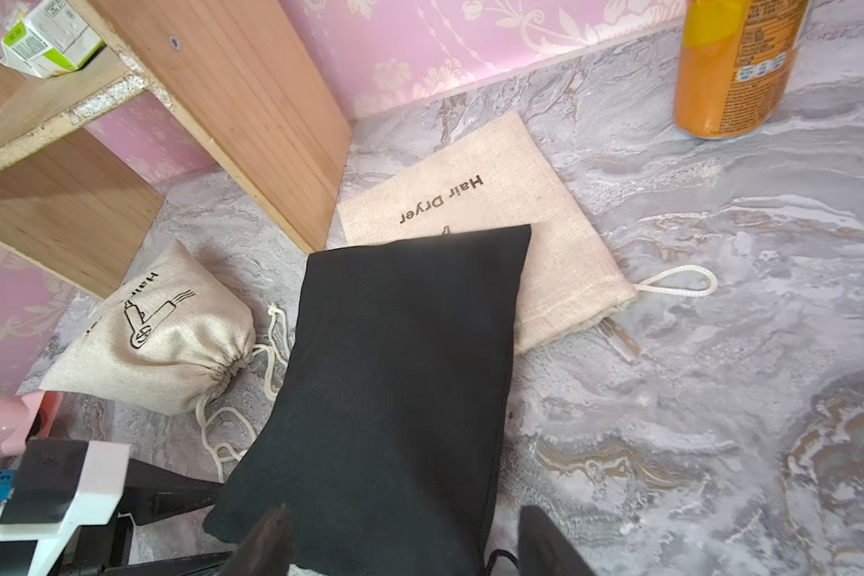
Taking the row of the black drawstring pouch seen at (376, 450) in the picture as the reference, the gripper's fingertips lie below it.
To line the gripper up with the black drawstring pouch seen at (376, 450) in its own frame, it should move 14mm to the left and 78mm down.
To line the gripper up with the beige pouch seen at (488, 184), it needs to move 84mm to the right.
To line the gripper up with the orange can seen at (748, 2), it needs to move 198mm to the right.
